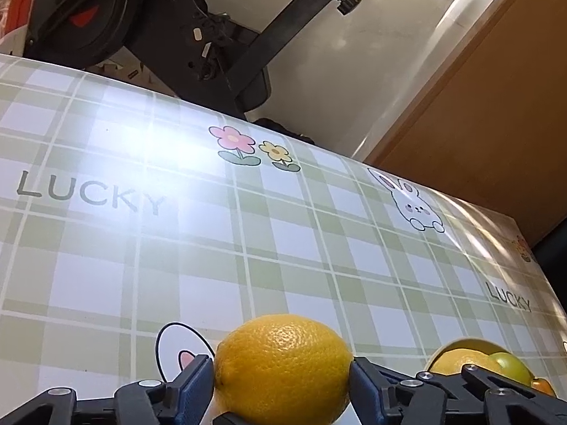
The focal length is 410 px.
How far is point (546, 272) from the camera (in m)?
0.587
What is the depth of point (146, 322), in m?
0.186
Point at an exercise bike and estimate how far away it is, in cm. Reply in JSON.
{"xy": [95, 5], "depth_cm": 78.6}
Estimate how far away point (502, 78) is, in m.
0.456
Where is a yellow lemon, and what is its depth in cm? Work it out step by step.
Position in the image: (282, 366)
Edges: (223, 339), (346, 406)
Apparent size = √((346 − 223)² + (406 − 339)²) = 140 px
Physical size ≈ 5.2 cm
Depth = focal length × physical size / apparent size = 410 × 5.2 / 140 = 15.2 cm
